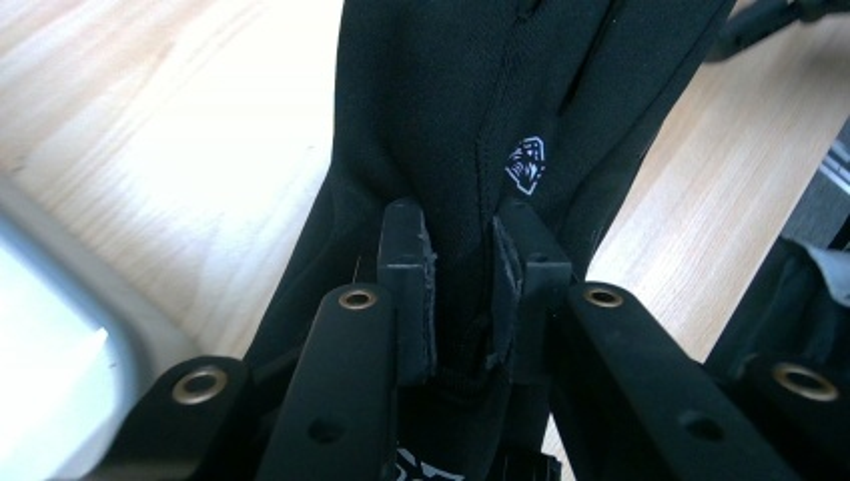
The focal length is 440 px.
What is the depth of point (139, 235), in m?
0.226
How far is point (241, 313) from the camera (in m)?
0.223
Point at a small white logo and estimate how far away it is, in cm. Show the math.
Location: (524, 167)
Edge pixels: (516, 185), (540, 137)
Apparent span = sqrt((540 - 516)^2 + (185 - 137)^2) = 54 px
Real span: about 1.4 cm
Depth = focal length * real span / apparent span = 440 * 1.4 / 54 = 11.4 cm
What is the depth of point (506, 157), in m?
0.108
